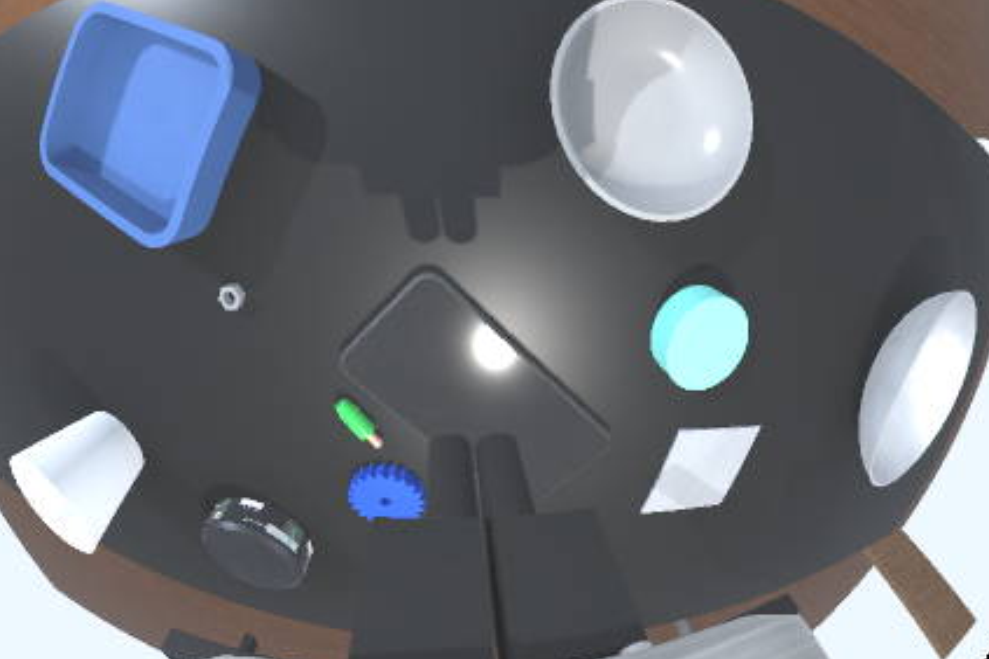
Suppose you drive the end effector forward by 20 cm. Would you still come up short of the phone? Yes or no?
No.
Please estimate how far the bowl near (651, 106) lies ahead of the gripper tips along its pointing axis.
8.6 cm.
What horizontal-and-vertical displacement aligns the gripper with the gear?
Left: 4.7 cm and down: 10.2 cm.
